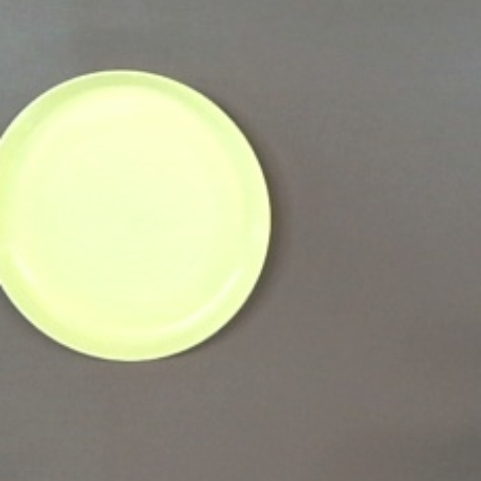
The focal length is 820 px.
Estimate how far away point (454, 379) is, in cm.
56.2
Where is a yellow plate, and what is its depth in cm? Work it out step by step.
Location: (127, 198)
Edge pixels: (126, 72), (126, 360)
Apparent size = 360 - 72 = 288 px
Physical size: about 18.5 cm
Distance from the camera = focal length * physical size / apparent size = 820 * 18.5 / 288 = 52.7 cm
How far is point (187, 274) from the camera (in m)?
0.541
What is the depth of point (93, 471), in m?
0.578
